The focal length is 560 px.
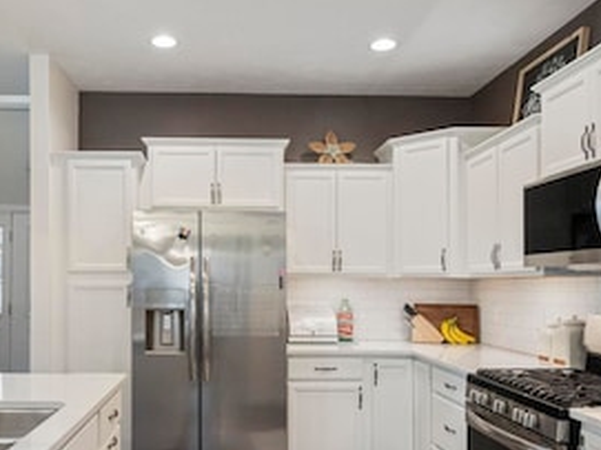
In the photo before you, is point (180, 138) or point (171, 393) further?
point (180, 138)

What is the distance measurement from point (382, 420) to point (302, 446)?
21.5 inches

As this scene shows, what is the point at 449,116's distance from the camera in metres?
4.65

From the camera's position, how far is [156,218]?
133 inches

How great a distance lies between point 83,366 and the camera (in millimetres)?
3544

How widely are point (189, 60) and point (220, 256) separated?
4.24 feet

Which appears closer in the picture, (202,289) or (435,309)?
(202,289)

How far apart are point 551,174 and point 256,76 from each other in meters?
2.06

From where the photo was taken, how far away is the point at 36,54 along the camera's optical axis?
136 inches

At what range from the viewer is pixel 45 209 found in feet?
11.6

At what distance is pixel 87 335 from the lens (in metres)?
3.58

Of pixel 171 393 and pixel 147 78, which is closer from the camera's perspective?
pixel 171 393

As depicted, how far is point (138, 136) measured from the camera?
4.20 m

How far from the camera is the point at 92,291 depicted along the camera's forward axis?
3.63m

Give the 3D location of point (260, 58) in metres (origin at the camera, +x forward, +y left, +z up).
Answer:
(3.72, 0.29, 1.04)

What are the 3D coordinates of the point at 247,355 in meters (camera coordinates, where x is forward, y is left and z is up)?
(3.35, 0.34, -0.80)

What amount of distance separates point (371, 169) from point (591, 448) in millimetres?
2494

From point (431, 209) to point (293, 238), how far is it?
0.93 meters

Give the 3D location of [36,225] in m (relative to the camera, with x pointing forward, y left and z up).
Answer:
(3.51, 1.74, 0.00)

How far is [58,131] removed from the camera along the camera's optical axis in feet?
12.1

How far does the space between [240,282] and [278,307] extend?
27 cm
